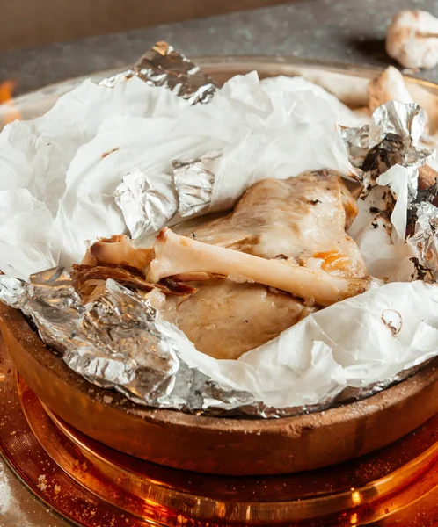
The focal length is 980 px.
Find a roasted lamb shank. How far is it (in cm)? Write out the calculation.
Pixel: (244, 265)
Edge pixels: (83, 294), (350, 239)
Apparent size = √((350 - 83)² + (294 - 239)²) = 273 px
Real size ≈ 17.0 cm
Depth = focal length × real size / apparent size = 980 × 17.0 / 273 = 61.0 cm
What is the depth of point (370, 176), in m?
0.731
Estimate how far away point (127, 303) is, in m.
0.576
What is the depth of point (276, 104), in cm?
74.9
